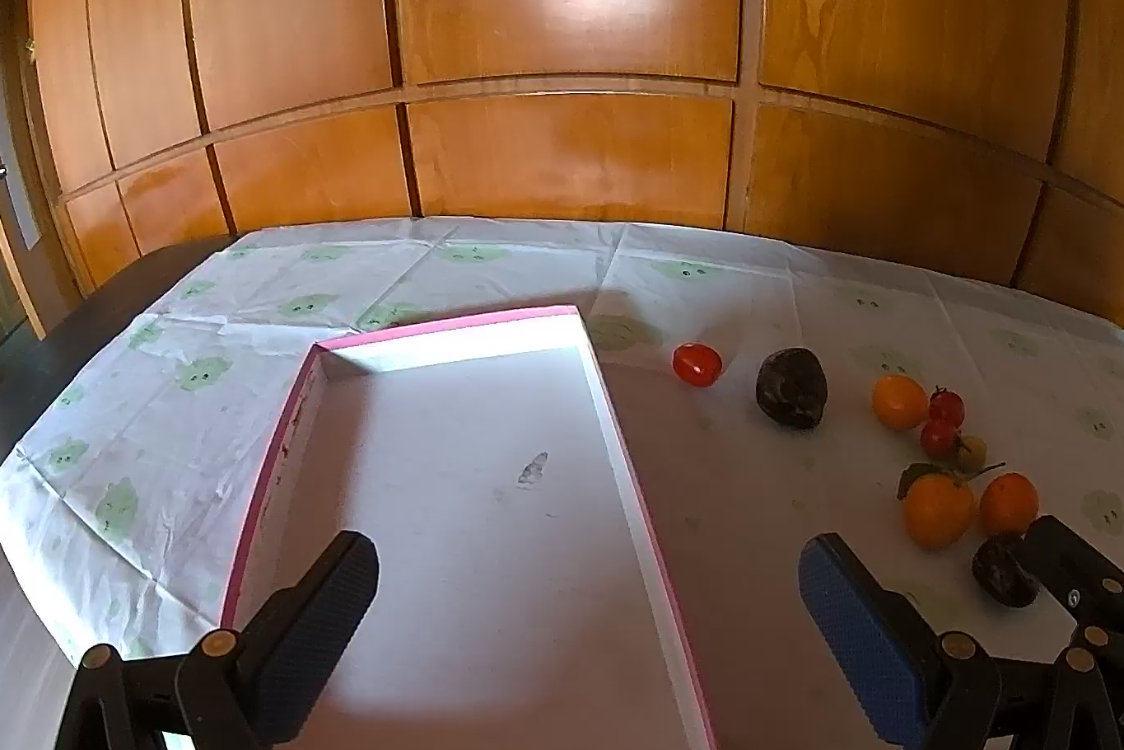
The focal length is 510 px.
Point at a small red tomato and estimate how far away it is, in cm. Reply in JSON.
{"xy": [698, 366], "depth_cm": 31.2}
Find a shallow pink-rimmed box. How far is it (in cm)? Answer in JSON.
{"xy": [510, 705], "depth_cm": 17.0}
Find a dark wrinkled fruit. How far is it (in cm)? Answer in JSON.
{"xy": [790, 381], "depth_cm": 28.7}
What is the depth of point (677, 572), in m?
0.222
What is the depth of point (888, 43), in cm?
35.2
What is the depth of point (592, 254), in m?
0.471
